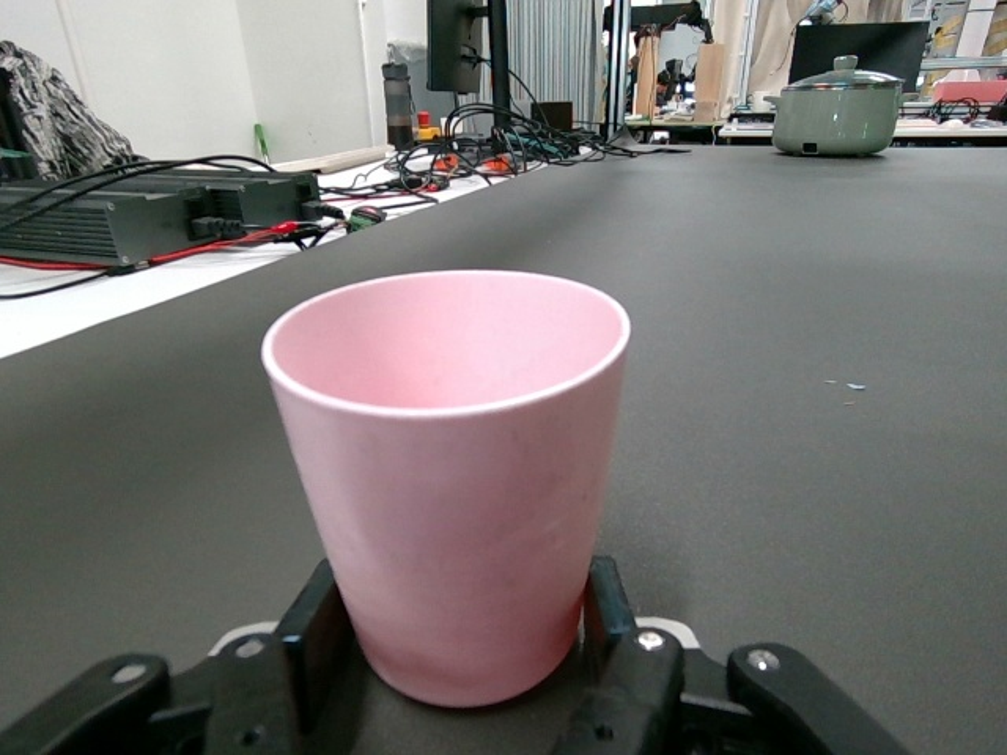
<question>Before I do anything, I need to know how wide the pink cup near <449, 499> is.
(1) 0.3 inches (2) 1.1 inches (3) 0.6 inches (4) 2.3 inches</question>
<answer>4</answer>
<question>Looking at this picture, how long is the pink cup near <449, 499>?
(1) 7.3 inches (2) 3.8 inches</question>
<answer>2</answer>
